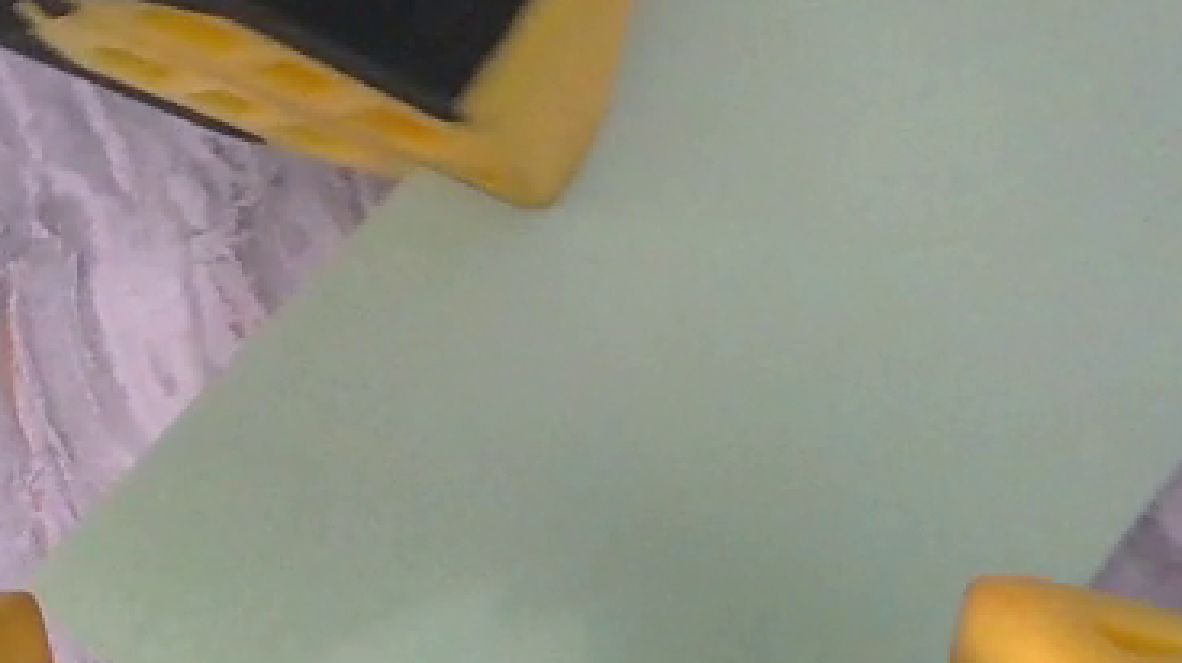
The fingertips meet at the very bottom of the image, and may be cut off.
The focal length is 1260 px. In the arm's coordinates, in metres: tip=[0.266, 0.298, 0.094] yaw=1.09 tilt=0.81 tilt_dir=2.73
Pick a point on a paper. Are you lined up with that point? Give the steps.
Paper: at (545, 564)
Spot straight below the gripper: (546, 648)
Gap right in the picture ≈ 0.000 m
Gap up in the picture ≈ 0.010 m
Picture right, in the arm's axes = (cos(yaw), sin(yaw)) = (cos(1.09), sin(1.09)) = (0.462, 0.887)
Picture up, in the arm's axes = (-sin(yaw), cos(yaw)) = (-0.887, 0.462)
Move = gap right * picture right + gap up * picture up = 0.000 * (0.462, 0.887) + 0.010 * (-0.887, 0.462) = (-0.009, 0.005) m
New position = tip + move = (0.266, 0.298) + (-0.009, 0.005) = (0.257, 0.303) m
Distance to move = sqrt((-0.009)^2 + 0.005^2) = 0.010 m
Lined up (within 0.02 m)? 0.010 < 0.02, so yes
